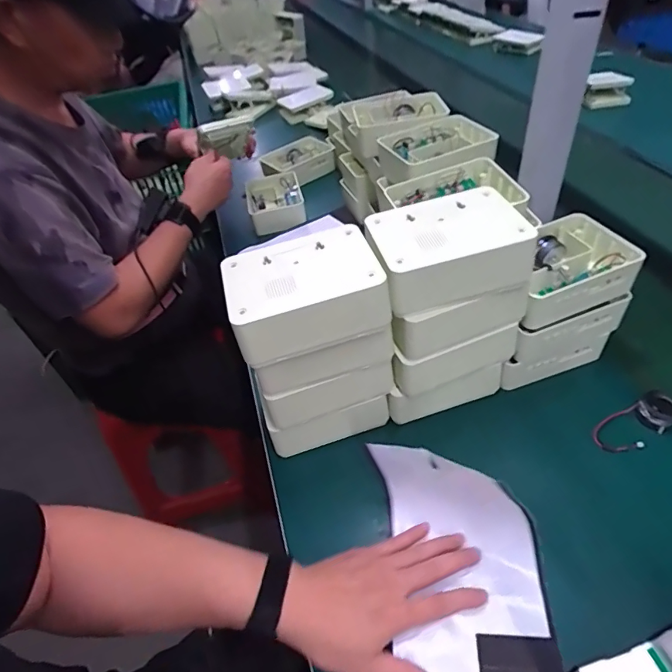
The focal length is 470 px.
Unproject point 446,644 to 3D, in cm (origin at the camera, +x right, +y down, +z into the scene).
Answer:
(9.4, 26.2, 39.5)

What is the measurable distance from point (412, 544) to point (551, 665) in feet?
0.457

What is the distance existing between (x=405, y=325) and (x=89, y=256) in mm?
477

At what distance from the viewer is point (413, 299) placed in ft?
1.397

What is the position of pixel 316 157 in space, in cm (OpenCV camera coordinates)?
(-4.1, -37.6, 98.2)

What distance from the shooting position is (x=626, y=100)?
3.656 feet

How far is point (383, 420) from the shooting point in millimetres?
550

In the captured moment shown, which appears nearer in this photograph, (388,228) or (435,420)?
(388,228)

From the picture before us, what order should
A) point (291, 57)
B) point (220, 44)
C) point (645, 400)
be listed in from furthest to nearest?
point (220, 44), point (291, 57), point (645, 400)

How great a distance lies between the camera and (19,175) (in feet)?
1.925

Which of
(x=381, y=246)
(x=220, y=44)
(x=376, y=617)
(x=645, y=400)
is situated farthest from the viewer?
(x=220, y=44)

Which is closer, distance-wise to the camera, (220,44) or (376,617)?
(376,617)

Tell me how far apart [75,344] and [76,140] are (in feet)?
1.104

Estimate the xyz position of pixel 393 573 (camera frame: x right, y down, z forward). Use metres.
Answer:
(0.050, 0.207, 0.405)

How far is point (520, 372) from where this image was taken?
1.813 feet

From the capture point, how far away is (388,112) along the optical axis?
774mm

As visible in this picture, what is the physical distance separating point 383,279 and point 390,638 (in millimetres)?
297

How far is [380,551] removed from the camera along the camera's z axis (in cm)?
43.1

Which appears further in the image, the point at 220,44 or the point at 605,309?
the point at 220,44

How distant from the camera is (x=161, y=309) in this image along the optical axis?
0.855 metres

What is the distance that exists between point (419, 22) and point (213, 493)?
1.823m

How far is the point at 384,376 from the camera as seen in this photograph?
49.6cm

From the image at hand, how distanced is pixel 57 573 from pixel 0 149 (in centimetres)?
52.5
